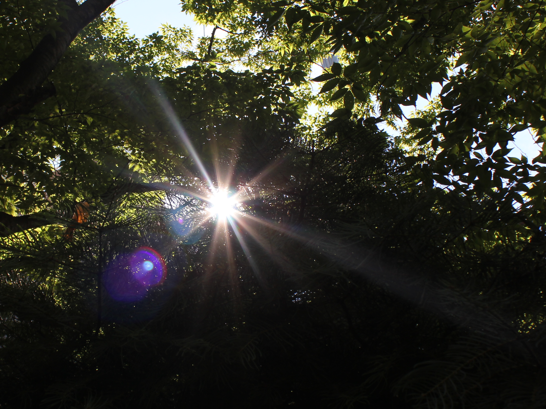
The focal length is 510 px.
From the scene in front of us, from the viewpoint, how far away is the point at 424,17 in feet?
14.2

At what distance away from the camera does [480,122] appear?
455 centimetres

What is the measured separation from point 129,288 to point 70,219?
16.3 inches

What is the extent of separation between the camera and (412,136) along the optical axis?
566 centimetres

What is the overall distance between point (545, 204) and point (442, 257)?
1810 millimetres

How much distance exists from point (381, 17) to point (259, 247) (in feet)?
8.62

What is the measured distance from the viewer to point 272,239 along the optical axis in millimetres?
2233

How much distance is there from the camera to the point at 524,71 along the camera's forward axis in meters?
4.72

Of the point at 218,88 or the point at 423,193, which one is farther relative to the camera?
the point at 218,88

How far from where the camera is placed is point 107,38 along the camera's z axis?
10632 millimetres

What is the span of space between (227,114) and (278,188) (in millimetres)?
2456

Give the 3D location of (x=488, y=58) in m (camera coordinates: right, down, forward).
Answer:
(1.63, -1.12, 4.33)

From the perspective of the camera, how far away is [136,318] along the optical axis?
2136mm

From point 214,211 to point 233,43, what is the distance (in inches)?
395

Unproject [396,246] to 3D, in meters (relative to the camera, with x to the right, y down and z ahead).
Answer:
(0.47, 0.17, 2.11)

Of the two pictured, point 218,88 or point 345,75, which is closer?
point 345,75

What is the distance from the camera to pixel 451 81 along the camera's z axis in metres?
4.67

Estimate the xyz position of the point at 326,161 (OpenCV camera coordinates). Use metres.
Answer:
(0.26, -0.22, 2.73)

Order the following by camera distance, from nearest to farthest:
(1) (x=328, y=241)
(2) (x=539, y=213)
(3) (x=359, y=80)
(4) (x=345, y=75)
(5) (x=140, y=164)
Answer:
1. (1) (x=328, y=241)
2. (2) (x=539, y=213)
3. (4) (x=345, y=75)
4. (3) (x=359, y=80)
5. (5) (x=140, y=164)

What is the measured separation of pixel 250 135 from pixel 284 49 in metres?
7.92

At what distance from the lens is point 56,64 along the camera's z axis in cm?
744

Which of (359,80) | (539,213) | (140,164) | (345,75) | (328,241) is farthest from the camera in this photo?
(140,164)

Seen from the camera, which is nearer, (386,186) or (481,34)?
(386,186)
